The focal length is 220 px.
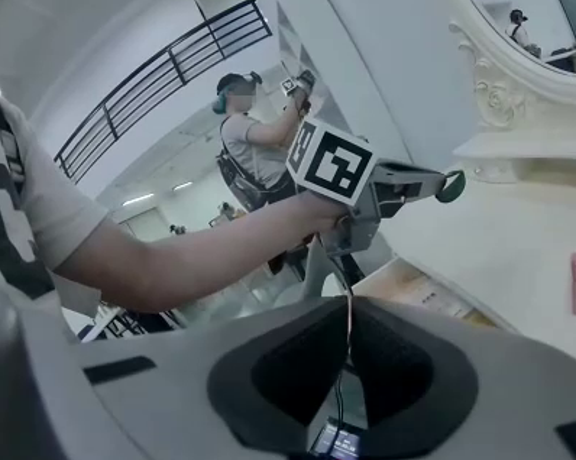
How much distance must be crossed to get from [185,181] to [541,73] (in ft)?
16.548

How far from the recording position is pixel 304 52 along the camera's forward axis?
97.5 cm

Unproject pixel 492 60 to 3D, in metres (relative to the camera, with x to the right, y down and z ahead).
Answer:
(0.436, -0.372, 0.249)

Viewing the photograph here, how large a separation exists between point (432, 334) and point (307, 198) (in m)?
0.209

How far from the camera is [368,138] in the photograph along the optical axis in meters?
1.042

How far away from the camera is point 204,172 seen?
4.358m

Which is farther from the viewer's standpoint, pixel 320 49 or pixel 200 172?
pixel 200 172

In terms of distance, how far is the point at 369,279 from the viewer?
21.41 inches

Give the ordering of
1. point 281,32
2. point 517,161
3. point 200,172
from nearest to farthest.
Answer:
1. point 517,161
2. point 281,32
3. point 200,172

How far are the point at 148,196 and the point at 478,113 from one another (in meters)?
5.610

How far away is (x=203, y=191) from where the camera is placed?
4483 millimetres

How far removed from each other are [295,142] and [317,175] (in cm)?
6.5

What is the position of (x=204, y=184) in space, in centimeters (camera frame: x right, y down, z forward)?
(-170.2, -87.0, 443.3)

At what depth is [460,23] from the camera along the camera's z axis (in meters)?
0.261

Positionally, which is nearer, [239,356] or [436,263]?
[239,356]

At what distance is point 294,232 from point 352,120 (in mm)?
985

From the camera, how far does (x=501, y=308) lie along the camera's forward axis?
7.78 inches

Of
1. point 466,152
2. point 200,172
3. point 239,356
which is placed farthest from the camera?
point 200,172

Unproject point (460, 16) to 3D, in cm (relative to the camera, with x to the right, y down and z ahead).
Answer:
(37.1, -49.4, 24.8)

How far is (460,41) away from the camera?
297 millimetres

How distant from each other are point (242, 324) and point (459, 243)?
41.8cm

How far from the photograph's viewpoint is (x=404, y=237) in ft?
1.554

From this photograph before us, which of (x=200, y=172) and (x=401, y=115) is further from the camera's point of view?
(x=200, y=172)
